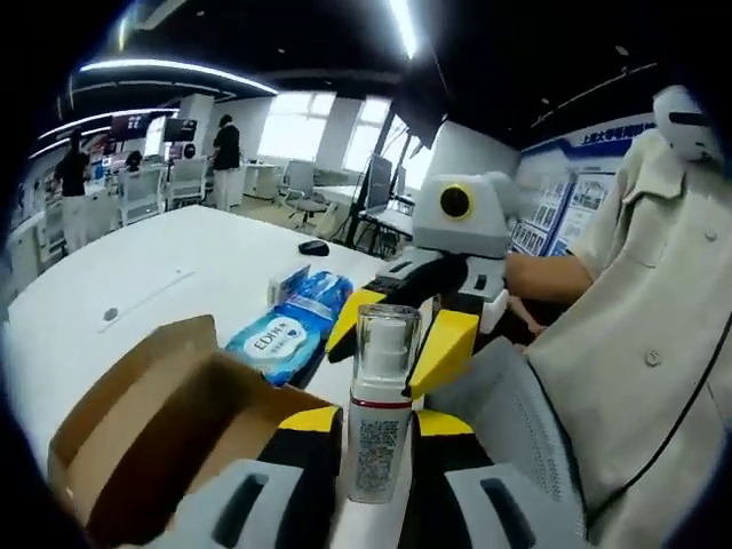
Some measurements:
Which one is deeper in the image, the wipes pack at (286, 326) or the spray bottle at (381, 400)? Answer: the wipes pack
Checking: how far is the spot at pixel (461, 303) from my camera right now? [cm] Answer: 12.7 centimetres
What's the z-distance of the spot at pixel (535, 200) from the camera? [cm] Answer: 243.1 centimetres
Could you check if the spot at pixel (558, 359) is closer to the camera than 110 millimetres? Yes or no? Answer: no
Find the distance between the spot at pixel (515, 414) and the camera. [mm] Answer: 237 millimetres
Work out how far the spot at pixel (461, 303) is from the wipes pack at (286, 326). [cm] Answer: 30.3 centimetres
